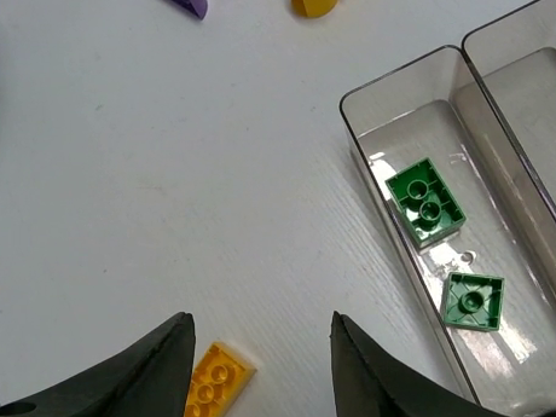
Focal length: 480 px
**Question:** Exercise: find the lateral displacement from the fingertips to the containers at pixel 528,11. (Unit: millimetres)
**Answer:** Approximately 149 mm right.

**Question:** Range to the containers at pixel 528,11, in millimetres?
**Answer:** Somewhere near 274 mm.

